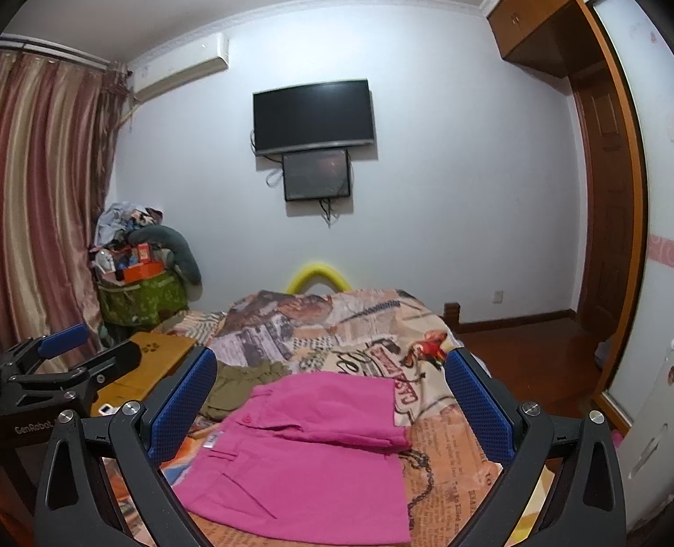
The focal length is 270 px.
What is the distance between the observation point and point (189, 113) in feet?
4.996

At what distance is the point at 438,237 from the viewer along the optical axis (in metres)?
1.655

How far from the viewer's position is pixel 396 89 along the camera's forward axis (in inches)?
56.21

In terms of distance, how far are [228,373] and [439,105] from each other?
1.832 metres

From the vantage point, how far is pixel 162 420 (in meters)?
0.063

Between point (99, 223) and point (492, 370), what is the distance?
2888 millimetres

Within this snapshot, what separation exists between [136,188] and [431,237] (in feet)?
7.391

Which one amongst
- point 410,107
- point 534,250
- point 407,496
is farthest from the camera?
point 534,250

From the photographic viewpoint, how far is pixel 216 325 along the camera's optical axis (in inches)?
44.44

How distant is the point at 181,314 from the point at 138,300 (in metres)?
0.494

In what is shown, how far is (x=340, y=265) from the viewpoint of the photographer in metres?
1.738

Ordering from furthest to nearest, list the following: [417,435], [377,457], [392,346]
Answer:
[392,346], [417,435], [377,457]

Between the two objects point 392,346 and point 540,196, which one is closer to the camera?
point 392,346

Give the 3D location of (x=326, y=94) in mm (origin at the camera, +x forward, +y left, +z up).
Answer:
(1402, 59, 1094)

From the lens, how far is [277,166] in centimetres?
160.4

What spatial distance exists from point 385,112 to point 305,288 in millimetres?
1251

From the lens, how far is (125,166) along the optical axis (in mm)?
1628

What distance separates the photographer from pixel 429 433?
42.0 centimetres

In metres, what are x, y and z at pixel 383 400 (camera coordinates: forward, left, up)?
(0.513, -0.098, -0.260)

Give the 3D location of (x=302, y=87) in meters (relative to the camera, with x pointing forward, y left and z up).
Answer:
(1.397, 0.206, 1.152)

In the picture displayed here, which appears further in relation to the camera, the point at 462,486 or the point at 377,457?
the point at 377,457

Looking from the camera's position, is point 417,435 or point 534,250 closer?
point 417,435

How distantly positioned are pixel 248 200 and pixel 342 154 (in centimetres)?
67.1
